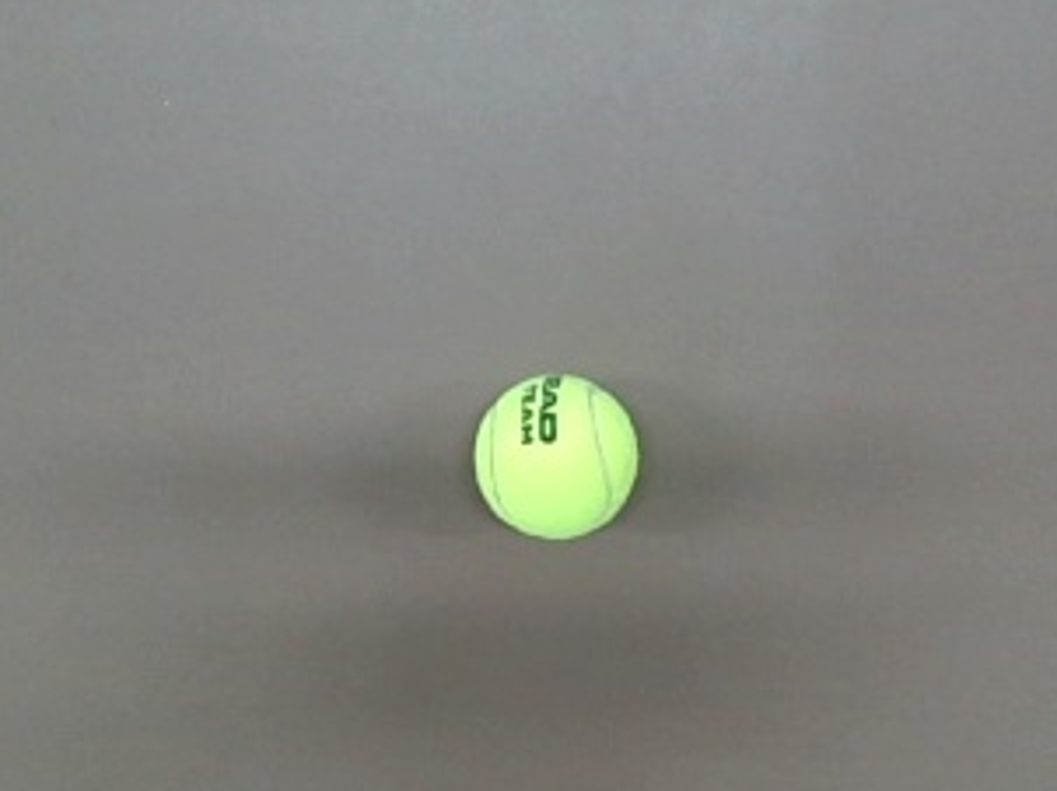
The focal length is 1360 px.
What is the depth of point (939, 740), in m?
0.61
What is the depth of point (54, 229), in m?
0.56
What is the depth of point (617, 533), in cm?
58.8
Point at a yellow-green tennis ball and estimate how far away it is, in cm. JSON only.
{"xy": [554, 453], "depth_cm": 51.1}
